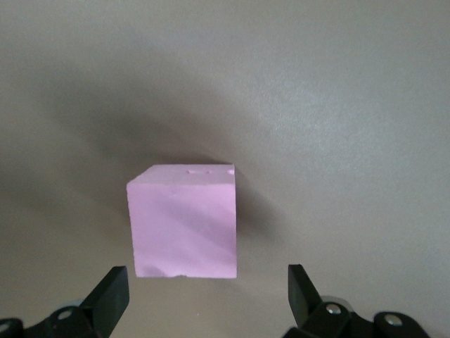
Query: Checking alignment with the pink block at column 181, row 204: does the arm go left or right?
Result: left
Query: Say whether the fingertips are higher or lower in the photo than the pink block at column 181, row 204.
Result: lower
